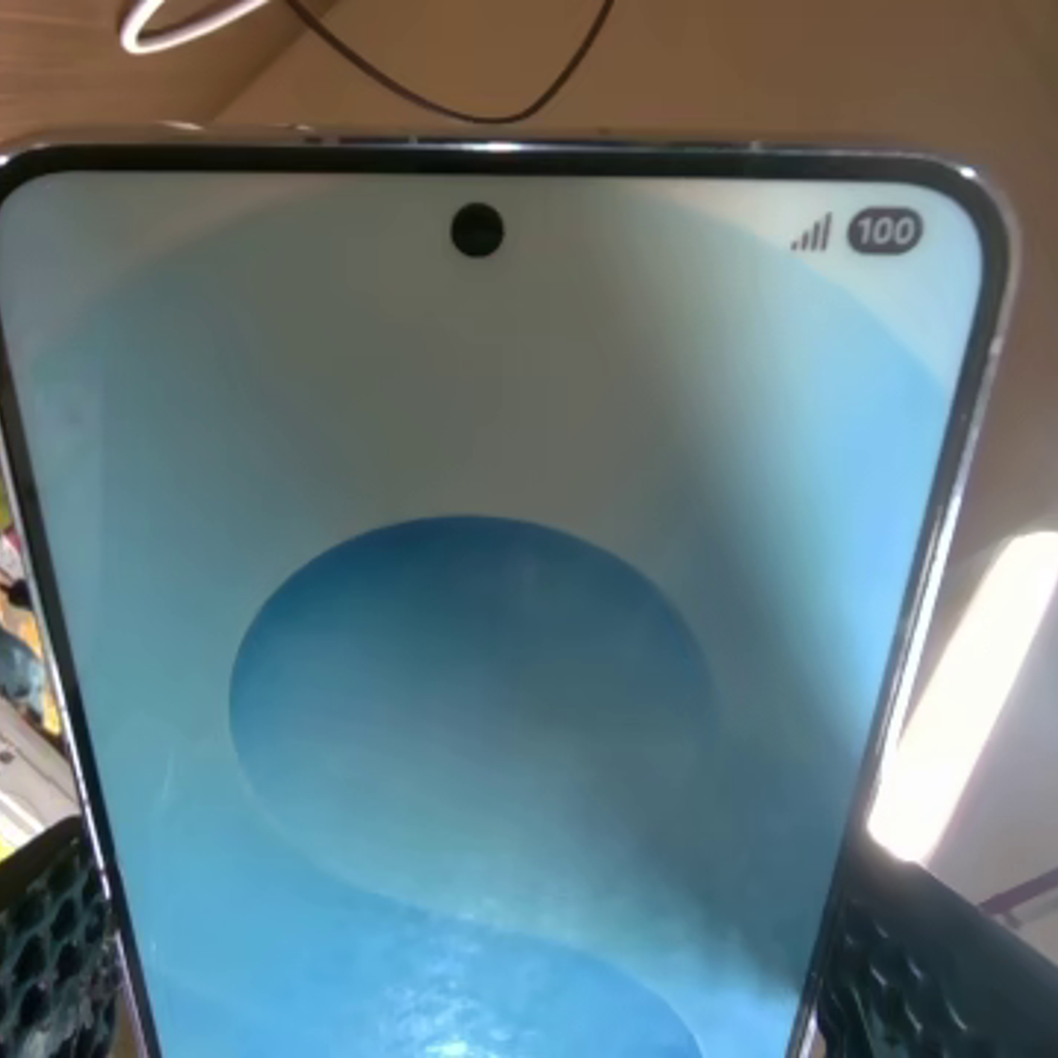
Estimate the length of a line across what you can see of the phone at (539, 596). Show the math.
Physical span ≈ 7.1 cm
Opposite edges: (33, 596), (930, 596)
Span in pixels = 930 - 33 = 897 px
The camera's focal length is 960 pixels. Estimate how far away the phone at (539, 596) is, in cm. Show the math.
Distance = focal length * physical span / span in pixels = 960 * 7.1 / 897 = 7.6 cm
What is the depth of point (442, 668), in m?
0.079
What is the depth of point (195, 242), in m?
0.065
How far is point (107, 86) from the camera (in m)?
0.545
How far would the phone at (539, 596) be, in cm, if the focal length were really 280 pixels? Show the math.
Distance = focal length * physical span / span in pixels = 280 * 7.1 / 897 = 2.2 cm
